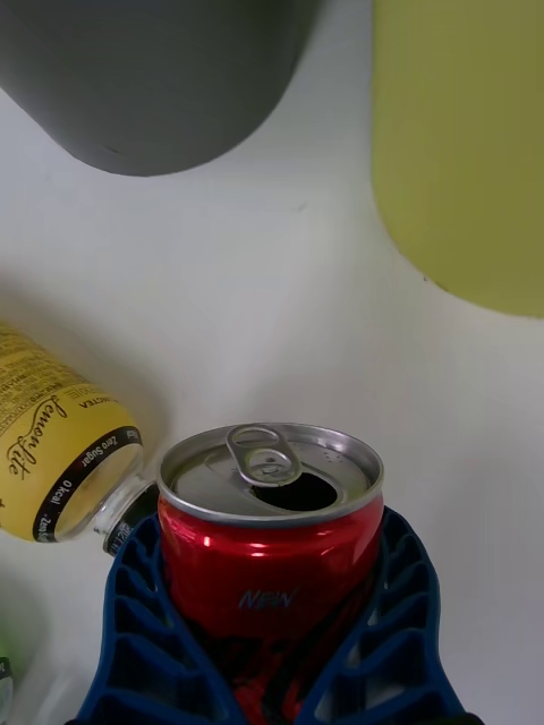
(1) Report the depth value at the point at x=227, y=333.
[A] 22.3cm [B] 38.9cm [C] 67.8cm [D] 12.8cm
Solution: [A] 22.3cm
(2) does the point at x=427, y=477 exceed 9cm in distance from the camera
[A] Yes [B] No
Solution: [A] Yes
(3) How far apart are the point at x=427, y=477 and the point at x=231, y=236 in real space, point to point?
[A] 9.7cm [B] 15.4cm
Solution: [B] 15.4cm
(4) In terms of depth, which comes first from the camera: the point at x=381, y=68 or the point at x=351, y=351?
[A] the point at x=381, y=68 [B] the point at x=351, y=351
Solution: [A] the point at x=381, y=68
(5) Where along the depth axis is the point at x=282, y=252, counting from the camera?
[A] 14.1cm [B] 37.4cm [C] 61.0cm [D] 22.9cm
Solution: [D] 22.9cm
(6) distance from camera to the point at x=371, y=163?
[A] 2.8cm [B] 11.2cm [C] 5.6cm [D] 22.5cm
Solution: [D] 22.5cm
(7) I want to know how far the point at x=231, y=236 is from the camera.
[A] 23.5cm [B] 107.5cm [C] 64.8cm [D] 39.0cm
Solution: [A] 23.5cm
